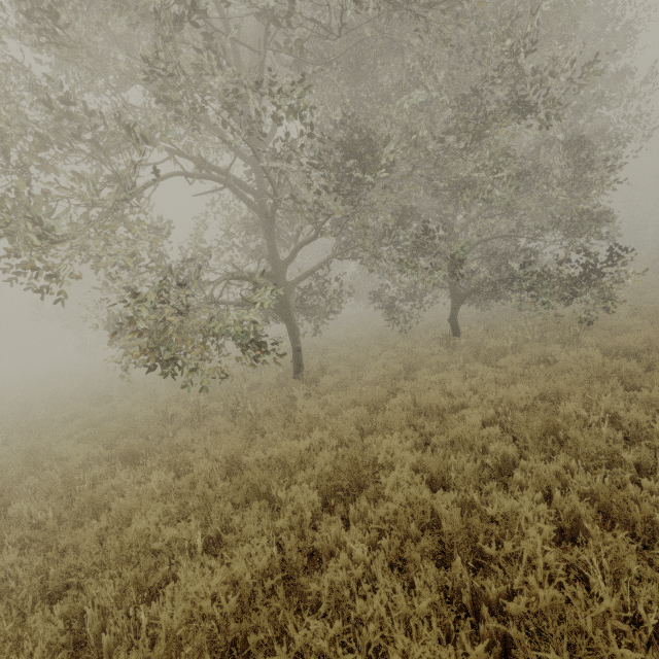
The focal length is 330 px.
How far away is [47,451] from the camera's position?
757 cm

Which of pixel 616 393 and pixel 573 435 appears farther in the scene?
pixel 616 393

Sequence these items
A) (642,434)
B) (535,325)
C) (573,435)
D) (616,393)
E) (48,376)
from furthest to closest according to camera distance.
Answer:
1. (48,376)
2. (535,325)
3. (616,393)
4. (642,434)
5. (573,435)

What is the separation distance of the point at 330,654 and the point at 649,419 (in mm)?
5194

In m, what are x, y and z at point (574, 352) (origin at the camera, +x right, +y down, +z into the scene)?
(5.83, 0.55, 7.86)

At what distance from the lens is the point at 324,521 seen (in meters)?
4.01

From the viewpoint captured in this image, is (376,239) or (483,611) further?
(376,239)

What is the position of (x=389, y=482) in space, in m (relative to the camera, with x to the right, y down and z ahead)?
(0.73, 1.86, 4.02)

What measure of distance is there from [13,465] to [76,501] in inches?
145

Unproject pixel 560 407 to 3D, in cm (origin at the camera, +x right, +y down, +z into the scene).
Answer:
(355, 119, 506)

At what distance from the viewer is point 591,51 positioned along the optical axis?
42.0 feet

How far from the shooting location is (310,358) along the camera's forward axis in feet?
44.2

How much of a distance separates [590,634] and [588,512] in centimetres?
138

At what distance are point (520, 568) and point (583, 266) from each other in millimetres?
10053

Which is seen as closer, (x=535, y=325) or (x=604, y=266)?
(x=604, y=266)

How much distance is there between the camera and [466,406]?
6762mm

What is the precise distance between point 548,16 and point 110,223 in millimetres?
12927

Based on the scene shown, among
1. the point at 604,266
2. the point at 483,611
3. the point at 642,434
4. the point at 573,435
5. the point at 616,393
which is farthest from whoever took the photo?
the point at 604,266

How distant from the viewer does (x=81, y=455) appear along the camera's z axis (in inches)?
262

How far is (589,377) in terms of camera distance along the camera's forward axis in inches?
255

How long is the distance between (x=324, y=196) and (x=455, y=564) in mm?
7290

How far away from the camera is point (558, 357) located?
28.2 ft

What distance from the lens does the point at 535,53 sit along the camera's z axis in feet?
31.0
